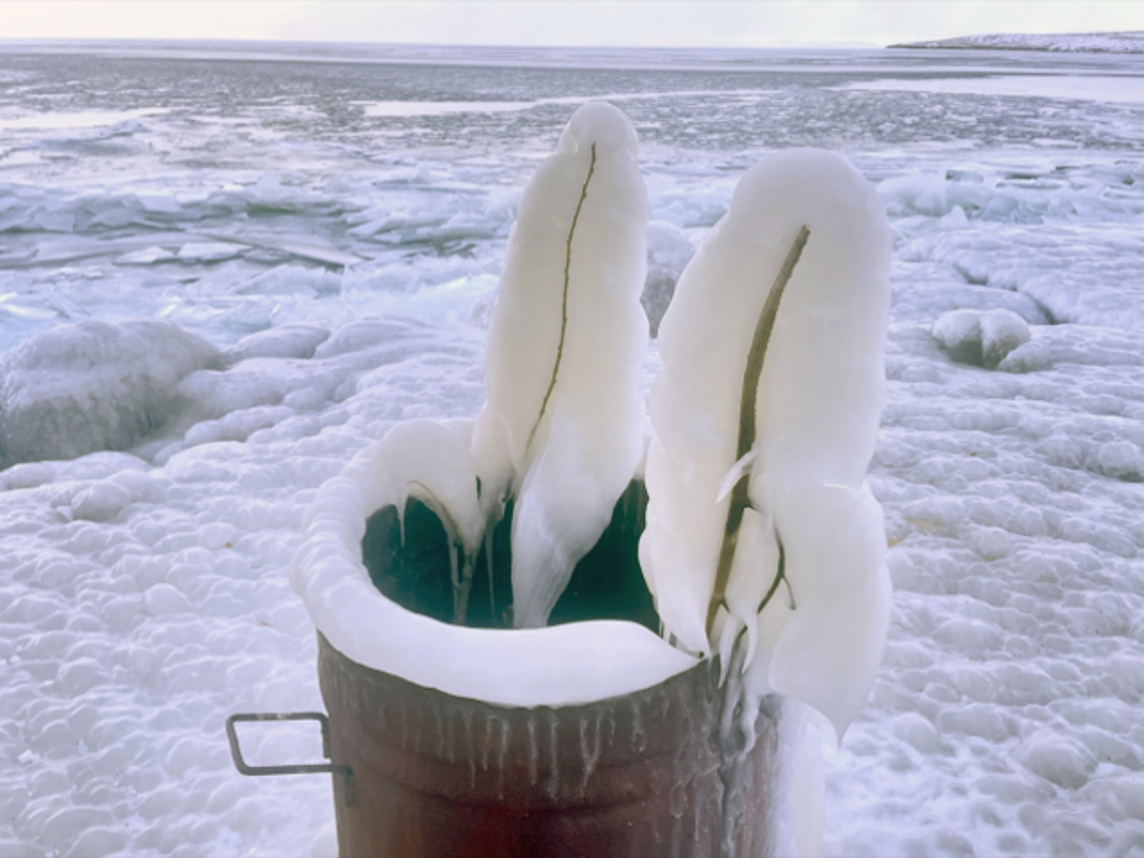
Report the longest visible dimension of the ice wave shape @ x=790, y=433. Roughly is fine. Tell me briefly. Roughly 2 feet at its longest.
Across, is the ice wave shape @ x=790, y=433 bigger than 1 foot? No
